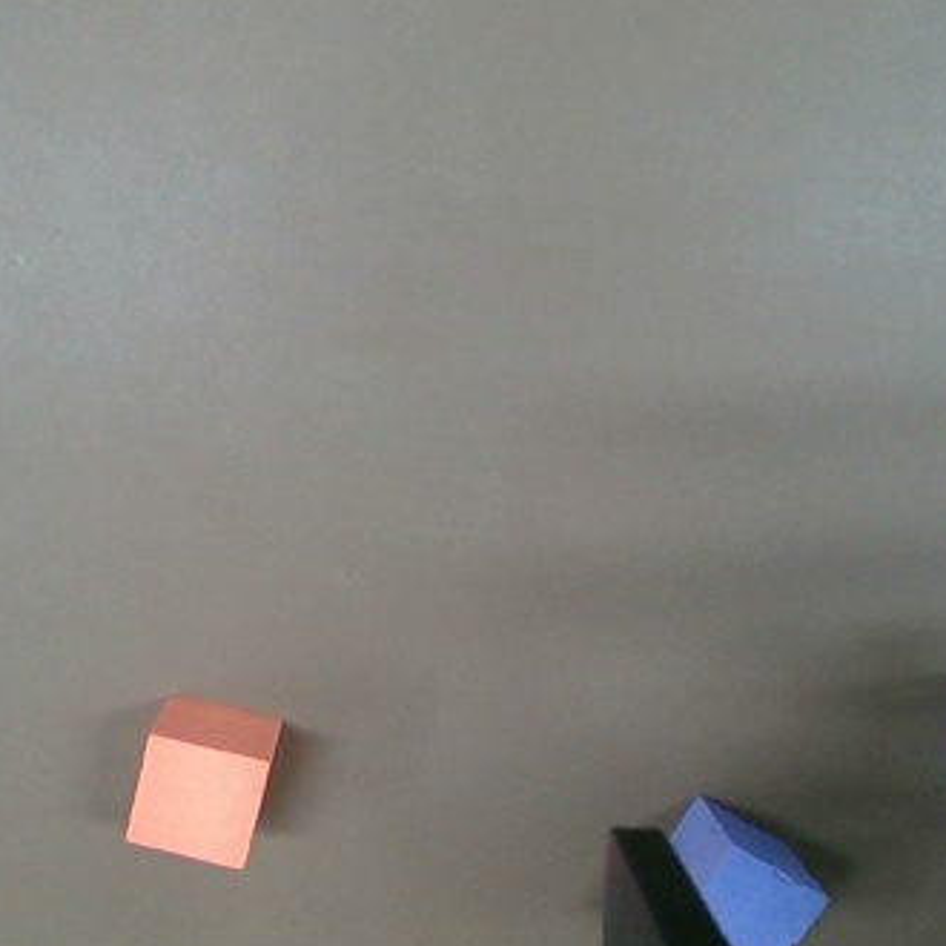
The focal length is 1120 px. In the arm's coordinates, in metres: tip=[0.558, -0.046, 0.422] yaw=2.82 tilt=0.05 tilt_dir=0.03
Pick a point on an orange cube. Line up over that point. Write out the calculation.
Orange cube: at (210, 752)
Where the gripper would land: (366, 499)
Error right in the image ≈ -0.077 m
Error up in the image ≈ -0.119 m
Image right, in the arm's axes = (cos(yaw), sin(yaw)) = (cos(2.82), sin(2.82)) = (-0.949, 0.316)
Image up, in the arm's axes = (-sin(yaw), cos(yaw)) = (-0.316, -0.949)
Move = error right × image right + error up × image up = -0.077 × (-0.949, 0.316) + (-0.119) × (-0.316, -0.949) = (0.111, 0.089) m
Goal = tip + move = (0.558, -0.046) + (0.111, 0.089) = (0.669, 0.043) m
Distance to move = √(0.111² + 0.089²) = 0.142 m
Lined up to begin with (within 0.02 m)? 0.142 ≥ 0.02, so no
